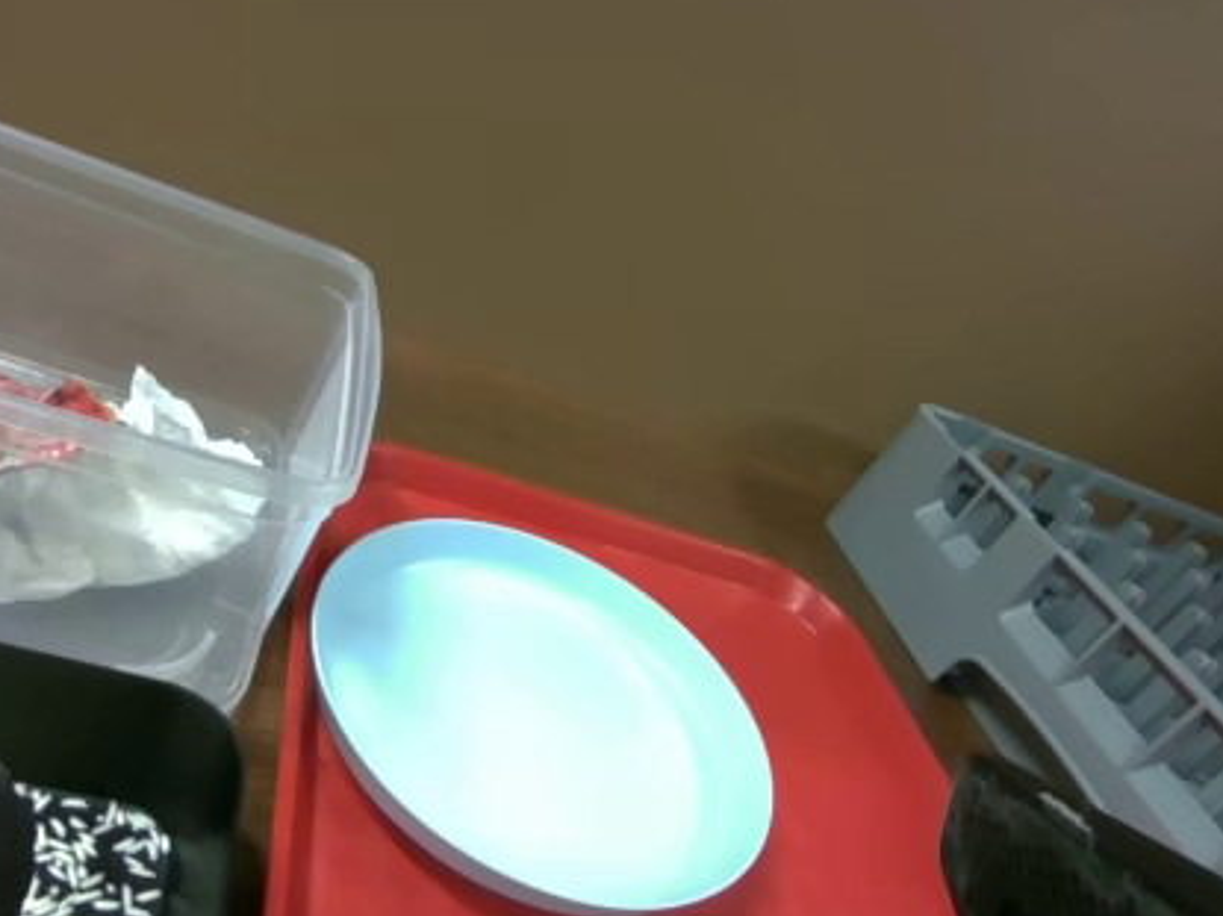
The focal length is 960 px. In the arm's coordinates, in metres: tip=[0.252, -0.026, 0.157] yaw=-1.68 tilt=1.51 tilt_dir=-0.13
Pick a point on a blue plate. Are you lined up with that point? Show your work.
Blue plate: pixel (540, 726)
Going straight down, the gripper lands: below the picture
Offset right in the picture ~ 0.094 m
Offset up in the picture ~ 0.200 m
Picture right, in the arm's axes = (cos(yaw), sin(yaw)) = (cos(-1.68), sin(-1.68)) = (-0.109, -0.994)
Picture up, in the arm's axes = (-sin(yaw), cos(yaw)) = (0.994, -0.109)
Move = offset right * picture right + offset up * picture up = 0.094 * (-0.109, -0.994) + 0.200 * (0.994, -0.109) = (0.189, -0.115) m
New position = tip + move = (0.252, -0.026) + (0.189, -0.115) = (0.441, -0.141) m
Length of the move = sqrt(0.189**2 + (-0.115)**2) = 0.221 m
Lined up (within 0.02 m)? 0.221 >= 0.02, so no
